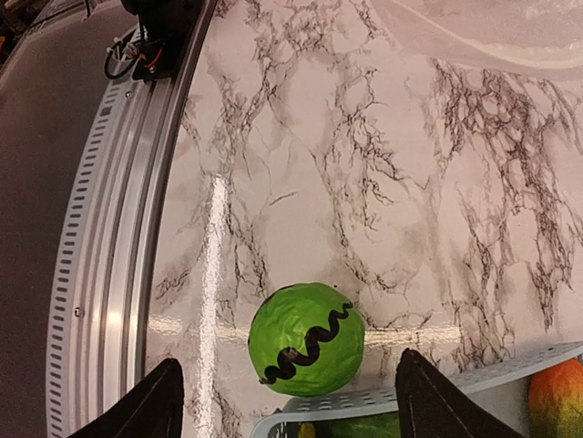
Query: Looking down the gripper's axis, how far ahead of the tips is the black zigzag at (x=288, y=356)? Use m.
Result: 0.05 m ahead.
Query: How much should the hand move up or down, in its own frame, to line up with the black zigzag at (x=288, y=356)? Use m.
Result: For the arm to point straight at the black zigzag at (x=288, y=356), its up/down shift in the gripper's frame is 0.06 m down.
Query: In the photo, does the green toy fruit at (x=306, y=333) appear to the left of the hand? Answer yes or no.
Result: No.
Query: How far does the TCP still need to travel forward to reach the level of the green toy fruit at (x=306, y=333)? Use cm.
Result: Looks like 6 cm.
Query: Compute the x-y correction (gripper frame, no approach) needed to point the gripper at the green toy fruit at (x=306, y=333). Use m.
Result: Move 0.01 m to the right and 0.05 m down.
